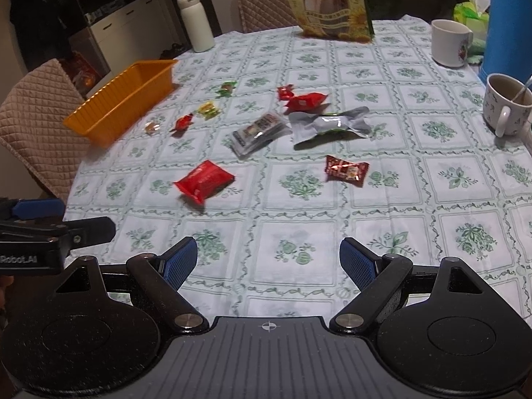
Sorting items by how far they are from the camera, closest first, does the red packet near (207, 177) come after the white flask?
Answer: No.
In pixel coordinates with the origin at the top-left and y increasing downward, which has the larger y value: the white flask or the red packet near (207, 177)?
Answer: The red packet.
